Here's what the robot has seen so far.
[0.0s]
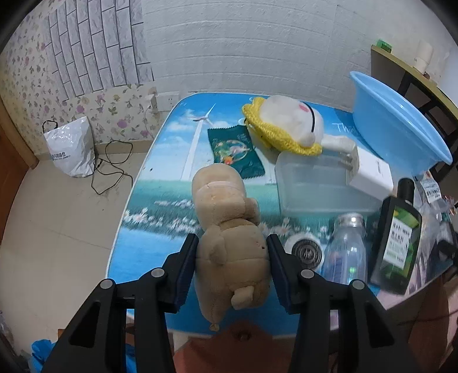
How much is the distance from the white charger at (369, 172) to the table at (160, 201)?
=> 19.6 centimetres.
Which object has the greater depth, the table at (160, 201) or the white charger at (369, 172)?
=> The table.
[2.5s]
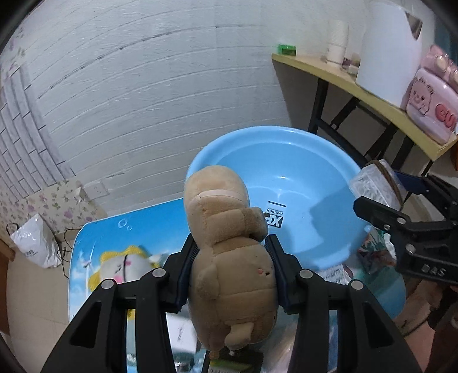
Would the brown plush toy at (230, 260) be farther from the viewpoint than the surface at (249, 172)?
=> No.
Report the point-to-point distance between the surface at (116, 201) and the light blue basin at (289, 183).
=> 80.9 centimetres.
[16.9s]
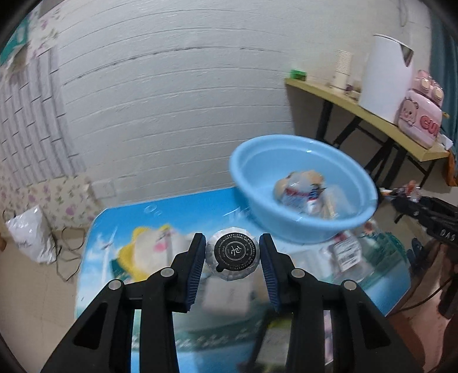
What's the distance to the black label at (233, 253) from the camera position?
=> 11.5 centimetres.
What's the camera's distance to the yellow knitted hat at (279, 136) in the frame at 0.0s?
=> 15.0 centimetres.
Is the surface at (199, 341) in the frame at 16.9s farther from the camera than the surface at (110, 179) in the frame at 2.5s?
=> No.
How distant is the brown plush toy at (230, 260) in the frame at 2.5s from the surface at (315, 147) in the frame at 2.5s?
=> 27.2 centimetres.
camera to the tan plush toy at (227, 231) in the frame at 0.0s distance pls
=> 9.8 centimetres.
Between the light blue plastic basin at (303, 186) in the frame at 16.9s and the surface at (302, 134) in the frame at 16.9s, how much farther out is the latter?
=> 54.6 centimetres.
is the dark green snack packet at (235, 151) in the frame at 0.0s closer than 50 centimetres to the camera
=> Yes.
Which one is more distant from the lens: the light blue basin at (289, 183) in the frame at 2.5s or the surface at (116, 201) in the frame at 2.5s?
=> The surface at (116, 201) in the frame at 2.5s.
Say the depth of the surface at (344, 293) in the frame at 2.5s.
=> 5.8 centimetres.
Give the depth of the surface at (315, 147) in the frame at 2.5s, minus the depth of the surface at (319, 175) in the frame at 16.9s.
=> -4.6 centimetres.
